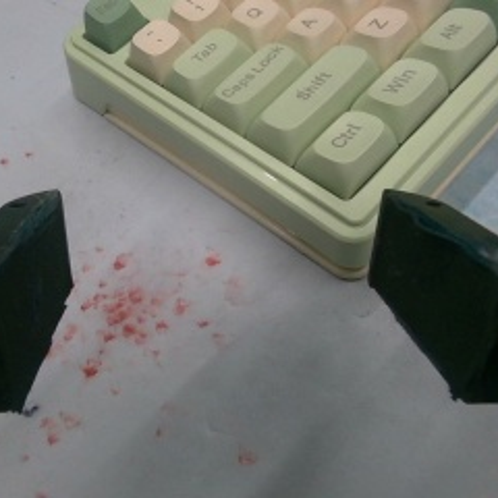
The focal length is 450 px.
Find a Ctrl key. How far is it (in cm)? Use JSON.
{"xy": [353, 146], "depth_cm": 11.7}
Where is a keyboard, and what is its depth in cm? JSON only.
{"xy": [318, 102], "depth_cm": 12.6}
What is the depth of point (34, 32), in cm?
24.1
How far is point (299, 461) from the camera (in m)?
0.111
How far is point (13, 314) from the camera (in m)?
0.079
